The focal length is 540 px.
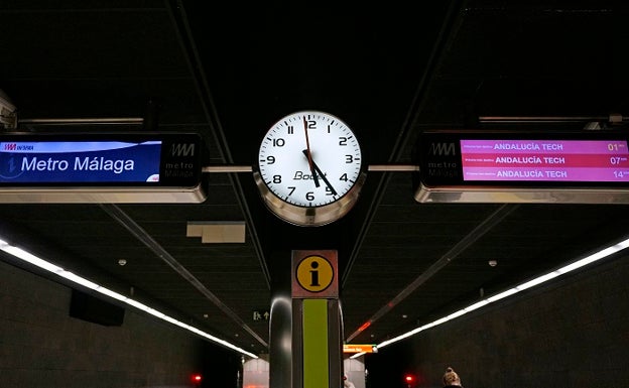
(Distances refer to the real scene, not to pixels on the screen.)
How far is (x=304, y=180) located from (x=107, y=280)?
723 cm

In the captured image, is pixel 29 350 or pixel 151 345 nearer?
pixel 29 350

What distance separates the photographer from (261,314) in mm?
10586

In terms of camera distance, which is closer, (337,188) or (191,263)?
(337,188)

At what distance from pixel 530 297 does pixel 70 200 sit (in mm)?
8211

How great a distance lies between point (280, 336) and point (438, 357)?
1247 cm

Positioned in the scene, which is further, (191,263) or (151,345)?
(151,345)

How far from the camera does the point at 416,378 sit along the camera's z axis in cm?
1944

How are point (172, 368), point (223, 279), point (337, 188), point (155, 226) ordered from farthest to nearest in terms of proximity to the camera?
point (172, 368), point (223, 279), point (155, 226), point (337, 188)

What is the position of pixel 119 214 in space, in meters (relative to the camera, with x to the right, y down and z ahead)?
(-2.13, 0.22, 5.86)

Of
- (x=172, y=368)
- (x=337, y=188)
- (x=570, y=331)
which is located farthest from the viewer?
(x=172, y=368)

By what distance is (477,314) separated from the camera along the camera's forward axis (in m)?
12.2

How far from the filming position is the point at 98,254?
304 inches

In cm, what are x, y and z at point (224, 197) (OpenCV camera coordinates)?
(-91, 3, 540)

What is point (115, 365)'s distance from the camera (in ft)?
36.1

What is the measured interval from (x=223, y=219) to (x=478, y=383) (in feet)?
28.1

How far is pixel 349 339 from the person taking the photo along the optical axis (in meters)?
22.0

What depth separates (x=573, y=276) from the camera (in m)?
7.72

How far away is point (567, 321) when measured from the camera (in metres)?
7.85

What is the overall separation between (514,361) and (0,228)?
8.63m

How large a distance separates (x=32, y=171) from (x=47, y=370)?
20.6ft

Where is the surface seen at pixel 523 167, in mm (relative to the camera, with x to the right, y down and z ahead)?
(1112, -139, 2850)

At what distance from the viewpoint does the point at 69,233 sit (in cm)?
660
